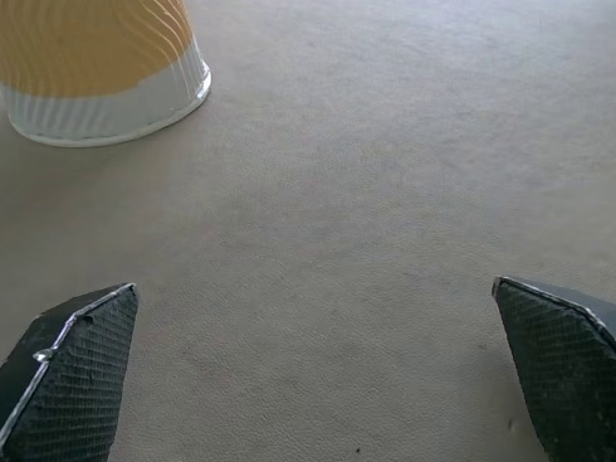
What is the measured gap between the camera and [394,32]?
21.0 centimetres

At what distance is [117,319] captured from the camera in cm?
8.5

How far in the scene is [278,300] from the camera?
117 mm

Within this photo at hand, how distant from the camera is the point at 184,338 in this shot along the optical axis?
0.110 metres

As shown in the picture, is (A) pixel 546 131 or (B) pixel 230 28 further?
(B) pixel 230 28

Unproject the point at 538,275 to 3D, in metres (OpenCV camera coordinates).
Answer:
(0.055, 0.011, 0.122)

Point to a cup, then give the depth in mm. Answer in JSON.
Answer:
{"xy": [83, 34], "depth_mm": 144}

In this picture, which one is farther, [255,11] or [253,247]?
[255,11]

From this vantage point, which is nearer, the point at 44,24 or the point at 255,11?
the point at 44,24

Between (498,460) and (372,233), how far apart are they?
0.060m

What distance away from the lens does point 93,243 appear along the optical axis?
129 millimetres

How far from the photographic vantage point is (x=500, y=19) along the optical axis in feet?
0.704

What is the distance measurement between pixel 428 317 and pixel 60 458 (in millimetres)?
79

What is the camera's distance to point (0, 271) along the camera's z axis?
122 mm

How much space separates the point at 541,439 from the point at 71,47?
15.6 cm

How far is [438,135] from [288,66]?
2.65 inches

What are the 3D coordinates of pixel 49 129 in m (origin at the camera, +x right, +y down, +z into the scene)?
(-0.086, -0.034, 0.160)

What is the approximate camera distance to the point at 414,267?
12.4cm
